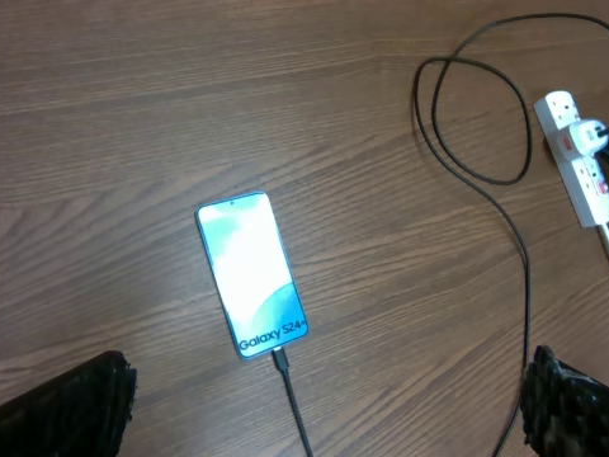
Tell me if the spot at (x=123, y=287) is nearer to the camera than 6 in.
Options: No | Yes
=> No
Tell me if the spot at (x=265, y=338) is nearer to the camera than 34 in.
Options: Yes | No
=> Yes
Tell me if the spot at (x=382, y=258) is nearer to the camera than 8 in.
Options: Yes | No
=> No
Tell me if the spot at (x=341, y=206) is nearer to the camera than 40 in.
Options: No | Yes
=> Yes
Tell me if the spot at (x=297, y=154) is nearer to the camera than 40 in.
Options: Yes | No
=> Yes
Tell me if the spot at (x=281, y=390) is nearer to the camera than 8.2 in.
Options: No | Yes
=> No
